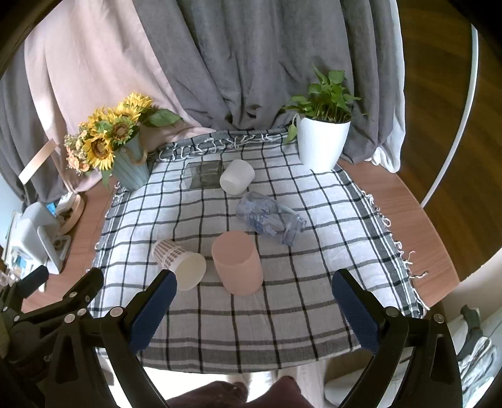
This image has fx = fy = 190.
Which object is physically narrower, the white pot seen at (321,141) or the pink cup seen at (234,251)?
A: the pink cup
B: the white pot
A: the pink cup
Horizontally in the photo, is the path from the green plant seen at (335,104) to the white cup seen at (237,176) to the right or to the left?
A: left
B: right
A: left
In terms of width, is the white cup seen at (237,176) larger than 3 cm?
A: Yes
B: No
A: Yes
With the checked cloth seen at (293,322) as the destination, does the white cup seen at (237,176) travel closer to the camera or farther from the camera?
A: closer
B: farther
A: closer
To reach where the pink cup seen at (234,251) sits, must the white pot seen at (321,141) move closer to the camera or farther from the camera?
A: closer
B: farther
A: closer
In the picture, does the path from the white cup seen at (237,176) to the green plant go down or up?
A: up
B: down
A: up
